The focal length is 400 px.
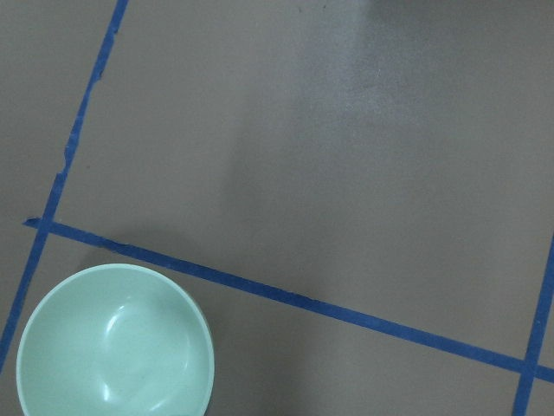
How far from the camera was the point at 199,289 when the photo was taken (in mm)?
319

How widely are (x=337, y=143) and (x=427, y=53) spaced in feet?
0.343

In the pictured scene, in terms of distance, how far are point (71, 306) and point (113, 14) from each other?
0.246 m

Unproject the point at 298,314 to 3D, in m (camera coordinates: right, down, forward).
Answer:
(0.016, 0.084, 0.312)

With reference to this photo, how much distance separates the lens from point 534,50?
1.053 ft

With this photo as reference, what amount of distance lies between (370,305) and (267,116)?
0.563ft

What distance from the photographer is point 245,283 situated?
0.317 m

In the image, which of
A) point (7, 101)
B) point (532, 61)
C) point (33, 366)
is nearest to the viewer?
point (33, 366)

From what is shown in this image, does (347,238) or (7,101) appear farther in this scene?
(7,101)

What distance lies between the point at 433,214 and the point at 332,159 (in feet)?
0.294

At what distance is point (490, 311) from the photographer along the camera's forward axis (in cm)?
30.3

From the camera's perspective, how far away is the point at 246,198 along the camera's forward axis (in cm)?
32.4

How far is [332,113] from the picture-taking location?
0.326 metres

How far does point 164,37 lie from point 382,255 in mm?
257

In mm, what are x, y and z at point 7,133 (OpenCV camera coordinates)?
(-232, -62, 342)

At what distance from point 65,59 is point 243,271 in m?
0.240

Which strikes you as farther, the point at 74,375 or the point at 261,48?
the point at 261,48

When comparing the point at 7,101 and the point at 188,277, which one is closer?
the point at 188,277

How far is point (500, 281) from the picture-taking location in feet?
1.001

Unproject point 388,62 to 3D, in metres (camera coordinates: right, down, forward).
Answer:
(0.090, -0.118, 0.327)

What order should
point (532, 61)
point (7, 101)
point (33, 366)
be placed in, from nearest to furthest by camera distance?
point (33, 366) → point (532, 61) → point (7, 101)

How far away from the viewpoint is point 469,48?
0.325 metres

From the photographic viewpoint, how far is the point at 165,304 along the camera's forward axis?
11.93 inches
